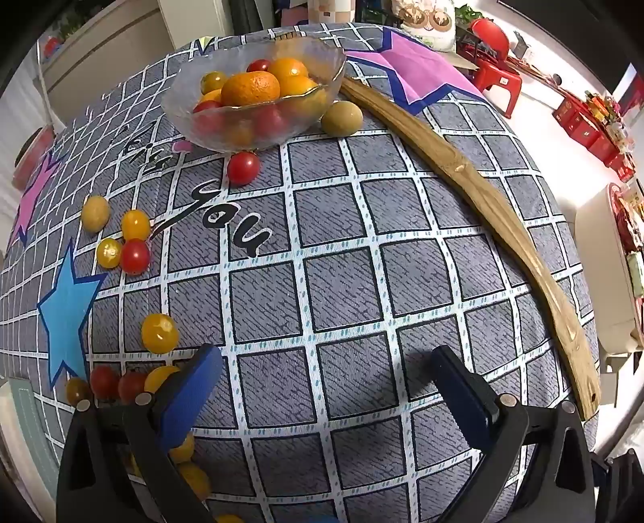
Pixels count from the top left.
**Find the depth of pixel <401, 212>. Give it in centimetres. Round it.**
13 cm

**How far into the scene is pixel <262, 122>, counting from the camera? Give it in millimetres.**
112 mm

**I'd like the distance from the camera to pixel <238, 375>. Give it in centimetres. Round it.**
11 cm

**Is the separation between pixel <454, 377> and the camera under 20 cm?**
yes

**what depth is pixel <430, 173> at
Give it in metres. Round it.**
0.14 m

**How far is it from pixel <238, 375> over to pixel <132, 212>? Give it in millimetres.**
118 mm

